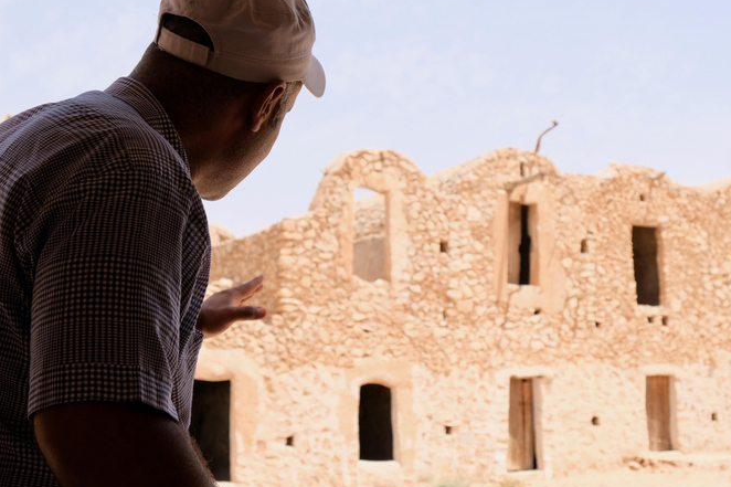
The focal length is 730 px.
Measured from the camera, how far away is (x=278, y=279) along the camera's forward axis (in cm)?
988

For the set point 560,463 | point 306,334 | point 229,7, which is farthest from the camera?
point 560,463

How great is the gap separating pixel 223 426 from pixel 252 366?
2.86m

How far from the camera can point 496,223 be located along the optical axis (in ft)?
38.6

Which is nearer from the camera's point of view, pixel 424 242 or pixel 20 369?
pixel 20 369

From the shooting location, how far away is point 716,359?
13726 millimetres

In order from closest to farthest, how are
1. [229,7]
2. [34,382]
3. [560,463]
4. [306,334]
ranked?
[34,382], [229,7], [306,334], [560,463]

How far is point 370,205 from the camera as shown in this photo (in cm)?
1381

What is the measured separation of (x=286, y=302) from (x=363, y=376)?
5.11ft

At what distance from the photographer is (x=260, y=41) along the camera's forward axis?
1.06 metres

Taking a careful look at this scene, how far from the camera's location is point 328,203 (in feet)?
33.9

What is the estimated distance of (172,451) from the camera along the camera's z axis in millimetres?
763

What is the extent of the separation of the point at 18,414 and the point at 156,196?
31cm

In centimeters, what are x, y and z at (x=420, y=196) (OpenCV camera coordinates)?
(82, -71, 1109)

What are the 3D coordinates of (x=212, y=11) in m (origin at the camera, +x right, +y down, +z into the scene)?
(-0.22, -0.34, 1.07)

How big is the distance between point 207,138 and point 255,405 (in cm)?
867

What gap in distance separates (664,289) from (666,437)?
268cm

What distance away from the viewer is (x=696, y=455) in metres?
12.9

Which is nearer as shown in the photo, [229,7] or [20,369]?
[20,369]

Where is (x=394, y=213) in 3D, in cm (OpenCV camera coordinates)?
(43, -44, 1086)

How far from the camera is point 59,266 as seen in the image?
0.76 metres

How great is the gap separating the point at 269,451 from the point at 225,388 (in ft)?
8.46

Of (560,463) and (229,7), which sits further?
(560,463)
